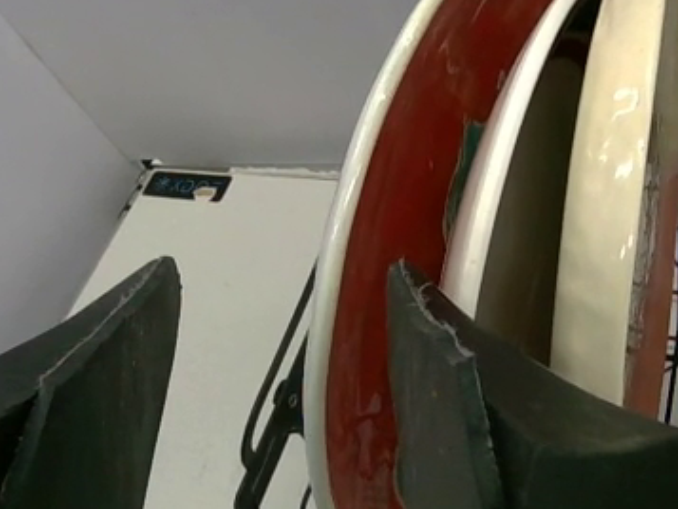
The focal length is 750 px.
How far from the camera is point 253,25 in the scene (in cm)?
62.0

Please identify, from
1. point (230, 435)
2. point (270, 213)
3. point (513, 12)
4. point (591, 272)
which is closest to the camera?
point (591, 272)

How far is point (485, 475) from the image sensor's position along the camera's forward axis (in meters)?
0.07

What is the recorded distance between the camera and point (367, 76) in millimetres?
636

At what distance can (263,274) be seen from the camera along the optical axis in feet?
2.27

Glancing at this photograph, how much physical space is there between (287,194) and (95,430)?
65.0 cm

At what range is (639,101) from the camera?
149mm

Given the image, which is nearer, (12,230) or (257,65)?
(257,65)

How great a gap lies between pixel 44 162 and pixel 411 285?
0.72 meters

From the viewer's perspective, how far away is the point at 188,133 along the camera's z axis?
791 mm

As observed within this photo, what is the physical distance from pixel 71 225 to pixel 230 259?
21.8 centimetres

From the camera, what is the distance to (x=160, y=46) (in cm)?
68.0

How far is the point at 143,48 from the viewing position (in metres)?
0.69

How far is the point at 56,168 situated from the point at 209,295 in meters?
0.24

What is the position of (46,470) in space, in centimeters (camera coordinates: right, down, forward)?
(-3.1, 2.2, 7.8)

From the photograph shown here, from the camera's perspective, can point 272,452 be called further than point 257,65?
No

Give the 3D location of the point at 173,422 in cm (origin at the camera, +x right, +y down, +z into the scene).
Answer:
(-14.0, 14.1, 63.5)

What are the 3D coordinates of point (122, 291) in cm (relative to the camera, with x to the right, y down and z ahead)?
(-3.6, 0.6, 12.5)

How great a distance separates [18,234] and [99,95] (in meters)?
0.17

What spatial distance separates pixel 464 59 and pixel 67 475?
5.61 inches

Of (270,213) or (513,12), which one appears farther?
(270,213)

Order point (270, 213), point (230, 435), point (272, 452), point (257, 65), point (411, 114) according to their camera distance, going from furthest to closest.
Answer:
point (270, 213) > point (257, 65) > point (230, 435) > point (272, 452) > point (411, 114)

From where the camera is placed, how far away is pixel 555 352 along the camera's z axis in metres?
0.15
